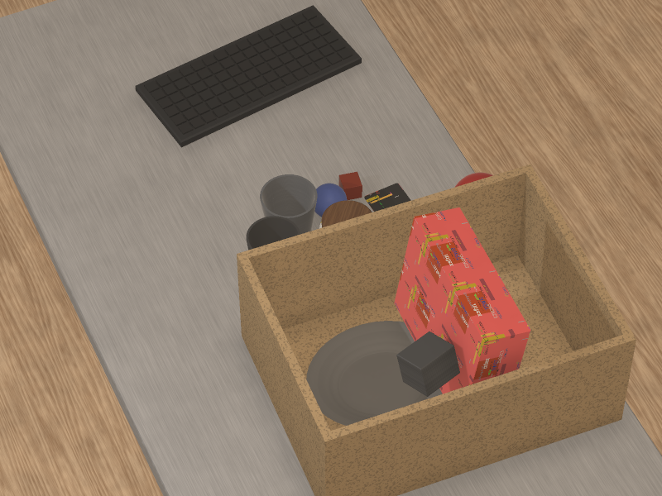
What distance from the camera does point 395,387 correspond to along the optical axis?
8.707ft

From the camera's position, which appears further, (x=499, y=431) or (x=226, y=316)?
(x=226, y=316)

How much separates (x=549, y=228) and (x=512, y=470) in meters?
0.311

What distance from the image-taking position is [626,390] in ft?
8.554

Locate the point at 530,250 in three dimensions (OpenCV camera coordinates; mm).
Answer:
(262, 4, 2765)

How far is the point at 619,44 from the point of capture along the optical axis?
4.179 meters

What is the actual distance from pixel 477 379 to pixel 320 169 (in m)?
0.522

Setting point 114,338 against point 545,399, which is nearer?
point 545,399

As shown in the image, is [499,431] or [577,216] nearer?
[499,431]

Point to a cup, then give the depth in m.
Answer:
(290,200), 2.829 m

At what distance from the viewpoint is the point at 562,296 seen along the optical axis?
8.856ft

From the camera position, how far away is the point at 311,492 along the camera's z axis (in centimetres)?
259.1

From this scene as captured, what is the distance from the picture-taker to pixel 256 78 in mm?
3010

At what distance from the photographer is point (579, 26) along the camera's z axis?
421.2 centimetres

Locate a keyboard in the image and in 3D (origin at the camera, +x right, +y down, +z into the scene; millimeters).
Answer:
(247, 75), at (-119, -246, 3014)

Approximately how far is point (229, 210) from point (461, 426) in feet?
1.743

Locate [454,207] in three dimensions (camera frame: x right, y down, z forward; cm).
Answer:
(15.8, -5.1, 269.0)

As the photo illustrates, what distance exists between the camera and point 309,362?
2.712 meters

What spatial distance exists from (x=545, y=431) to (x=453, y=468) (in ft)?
0.410
